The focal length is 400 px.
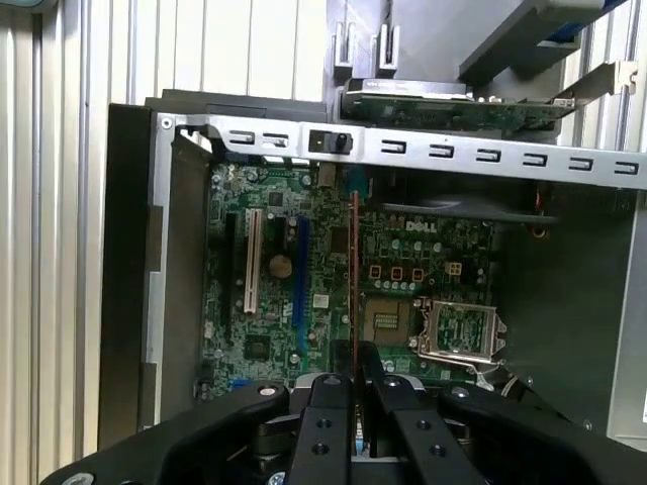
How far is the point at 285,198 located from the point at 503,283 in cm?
19.8

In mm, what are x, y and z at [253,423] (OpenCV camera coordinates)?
(-19, 46, 104)

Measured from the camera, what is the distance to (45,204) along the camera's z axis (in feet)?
1.15

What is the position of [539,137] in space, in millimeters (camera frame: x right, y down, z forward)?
(175, -89, 322)

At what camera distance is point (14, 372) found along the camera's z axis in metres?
0.36

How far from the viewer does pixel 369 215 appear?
0.34 metres

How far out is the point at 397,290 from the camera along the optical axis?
345 millimetres

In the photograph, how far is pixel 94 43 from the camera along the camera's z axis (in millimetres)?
341

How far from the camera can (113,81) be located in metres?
0.34

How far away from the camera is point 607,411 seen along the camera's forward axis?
212 millimetres

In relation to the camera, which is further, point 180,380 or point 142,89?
point 142,89

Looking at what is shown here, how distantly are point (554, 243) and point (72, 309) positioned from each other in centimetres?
39.9

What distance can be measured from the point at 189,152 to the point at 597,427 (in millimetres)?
307

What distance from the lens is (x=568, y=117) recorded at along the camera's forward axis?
0.35 m

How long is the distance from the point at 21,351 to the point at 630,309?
18.31 inches

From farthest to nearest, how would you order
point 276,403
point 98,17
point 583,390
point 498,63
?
point 98,17 → point 498,63 → point 583,390 → point 276,403

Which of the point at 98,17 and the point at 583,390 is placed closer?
the point at 583,390
